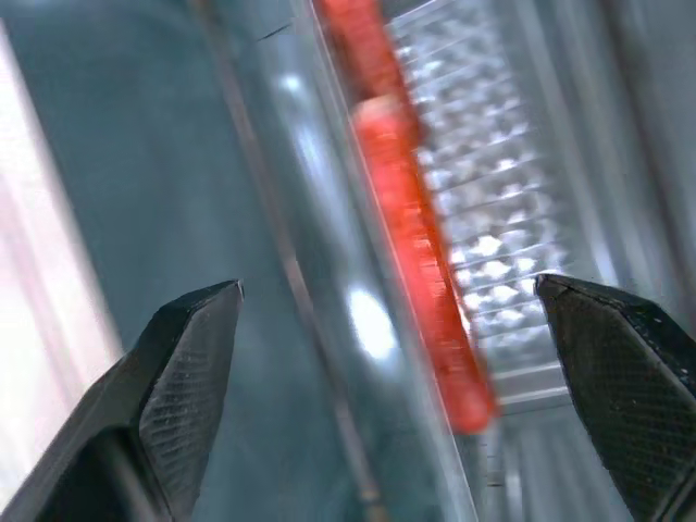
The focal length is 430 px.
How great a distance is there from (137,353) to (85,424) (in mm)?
13

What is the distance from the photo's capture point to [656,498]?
0.06m

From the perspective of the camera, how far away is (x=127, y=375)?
6.4 cm

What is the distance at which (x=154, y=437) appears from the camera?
0.06m

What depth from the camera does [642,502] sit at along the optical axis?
0.06 metres

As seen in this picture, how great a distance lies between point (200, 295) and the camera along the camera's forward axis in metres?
0.09

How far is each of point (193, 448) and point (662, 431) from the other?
72 millimetres

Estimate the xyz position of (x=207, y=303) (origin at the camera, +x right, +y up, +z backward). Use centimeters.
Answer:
(-2.5, -0.8, -8.1)

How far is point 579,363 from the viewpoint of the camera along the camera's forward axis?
0.276 feet

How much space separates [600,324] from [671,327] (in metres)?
0.01

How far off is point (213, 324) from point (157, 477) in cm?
2.8

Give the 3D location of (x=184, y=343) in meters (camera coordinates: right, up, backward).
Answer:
(-0.025, -0.013, -0.069)

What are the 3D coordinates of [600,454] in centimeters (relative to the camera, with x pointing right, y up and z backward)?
(4.5, -3.4, -7.4)

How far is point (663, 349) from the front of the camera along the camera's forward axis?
0.213 feet

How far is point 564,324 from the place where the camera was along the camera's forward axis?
8.8 centimetres

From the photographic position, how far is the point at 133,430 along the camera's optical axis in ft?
0.19
